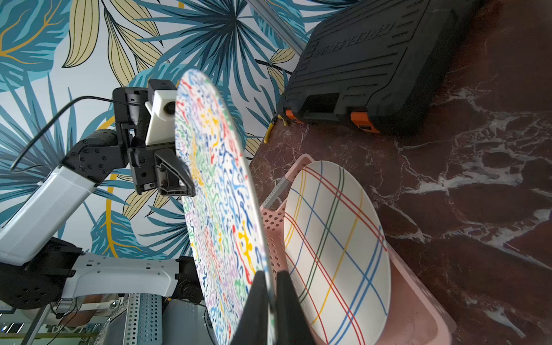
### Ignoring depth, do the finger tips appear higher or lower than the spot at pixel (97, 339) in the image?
Higher.

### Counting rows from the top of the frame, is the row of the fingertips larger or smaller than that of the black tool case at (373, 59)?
Larger.

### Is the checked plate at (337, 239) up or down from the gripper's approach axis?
down

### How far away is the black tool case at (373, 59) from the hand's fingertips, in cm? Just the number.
38

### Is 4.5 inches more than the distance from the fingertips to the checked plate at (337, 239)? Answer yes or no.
No.

